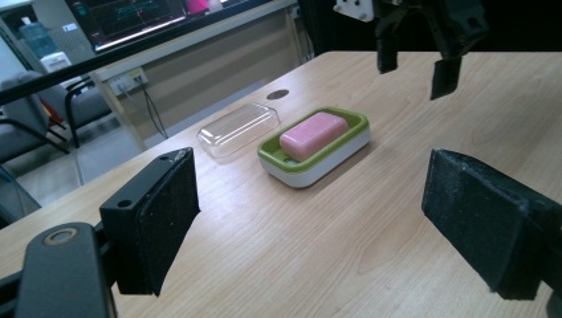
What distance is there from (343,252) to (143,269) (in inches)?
8.31

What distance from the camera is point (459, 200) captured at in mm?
84

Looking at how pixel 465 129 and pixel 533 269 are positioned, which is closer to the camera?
pixel 533 269

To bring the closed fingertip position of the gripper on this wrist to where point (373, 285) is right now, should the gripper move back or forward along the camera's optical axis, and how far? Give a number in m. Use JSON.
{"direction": "forward", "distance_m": 0.110}

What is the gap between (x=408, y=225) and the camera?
25.6 cm

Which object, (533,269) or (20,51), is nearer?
(533,269)

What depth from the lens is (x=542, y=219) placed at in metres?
0.062

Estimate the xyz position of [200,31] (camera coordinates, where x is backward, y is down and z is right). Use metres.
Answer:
(-1.473, -0.659, -0.413)

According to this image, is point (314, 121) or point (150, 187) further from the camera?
point (314, 121)

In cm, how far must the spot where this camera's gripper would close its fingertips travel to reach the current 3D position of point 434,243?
18.3

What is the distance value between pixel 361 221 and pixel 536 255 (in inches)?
8.40

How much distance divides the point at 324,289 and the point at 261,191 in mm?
152

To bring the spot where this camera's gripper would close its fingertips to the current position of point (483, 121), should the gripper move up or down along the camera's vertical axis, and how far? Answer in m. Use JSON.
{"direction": "up", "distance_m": 0.048}

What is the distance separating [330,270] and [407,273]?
0.196 ft

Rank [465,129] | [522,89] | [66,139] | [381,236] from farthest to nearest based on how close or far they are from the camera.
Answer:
1. [66,139]
2. [522,89]
3. [465,129]
4. [381,236]

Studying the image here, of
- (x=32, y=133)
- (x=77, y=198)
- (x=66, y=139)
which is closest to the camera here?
(x=77, y=198)

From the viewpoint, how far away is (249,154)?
0.434 m

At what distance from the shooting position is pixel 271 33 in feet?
5.582

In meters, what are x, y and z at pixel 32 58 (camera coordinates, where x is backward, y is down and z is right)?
(-2.730, -0.960, -2.378)

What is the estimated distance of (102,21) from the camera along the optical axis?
4.989ft

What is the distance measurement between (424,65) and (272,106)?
0.284 m

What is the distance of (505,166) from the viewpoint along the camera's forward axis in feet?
0.913

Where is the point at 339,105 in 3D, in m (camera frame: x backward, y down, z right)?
(-0.479, -0.090, 0.098)

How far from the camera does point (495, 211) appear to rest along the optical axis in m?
0.071

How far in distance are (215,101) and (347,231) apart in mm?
1517

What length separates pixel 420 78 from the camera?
18.64 inches

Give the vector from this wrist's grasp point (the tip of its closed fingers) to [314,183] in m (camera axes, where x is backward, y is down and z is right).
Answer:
(-0.227, 0.027, 0.030)
